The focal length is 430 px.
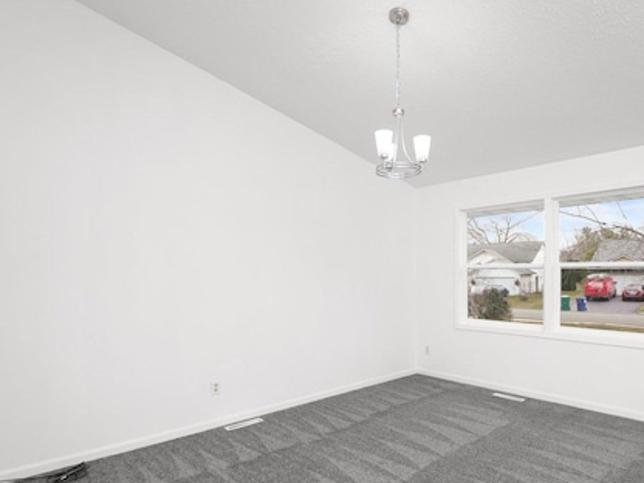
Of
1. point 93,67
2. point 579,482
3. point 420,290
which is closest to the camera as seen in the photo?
point 579,482

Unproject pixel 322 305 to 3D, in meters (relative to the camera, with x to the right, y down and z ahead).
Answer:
(0.03, 0.68, 4.49)

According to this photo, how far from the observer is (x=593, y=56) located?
2.65 metres

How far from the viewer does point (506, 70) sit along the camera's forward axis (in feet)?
9.81

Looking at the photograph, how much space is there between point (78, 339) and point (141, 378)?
21.2 inches

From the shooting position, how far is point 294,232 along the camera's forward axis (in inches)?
170

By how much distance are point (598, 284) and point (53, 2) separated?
16.4 ft

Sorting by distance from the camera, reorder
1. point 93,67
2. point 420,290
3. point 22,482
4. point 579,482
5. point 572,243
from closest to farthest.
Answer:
point 579,482 → point 22,482 → point 93,67 → point 572,243 → point 420,290

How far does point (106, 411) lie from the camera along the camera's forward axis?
322cm

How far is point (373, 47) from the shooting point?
3.09m

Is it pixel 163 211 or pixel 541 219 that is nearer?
pixel 163 211

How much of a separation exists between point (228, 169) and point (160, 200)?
2.18 feet

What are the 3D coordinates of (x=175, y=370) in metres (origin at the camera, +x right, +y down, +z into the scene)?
(-1.15, 1.05, 3.54)

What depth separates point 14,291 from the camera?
117 inches

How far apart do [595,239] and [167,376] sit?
408cm

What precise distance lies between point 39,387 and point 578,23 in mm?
4090

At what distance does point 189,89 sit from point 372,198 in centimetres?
226

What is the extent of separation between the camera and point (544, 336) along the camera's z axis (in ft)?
13.4

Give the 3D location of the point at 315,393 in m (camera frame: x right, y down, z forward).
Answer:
(-0.05, 1.57, 4.34)

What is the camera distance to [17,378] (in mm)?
2948

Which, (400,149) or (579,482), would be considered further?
(400,149)

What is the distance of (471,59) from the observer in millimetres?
2971
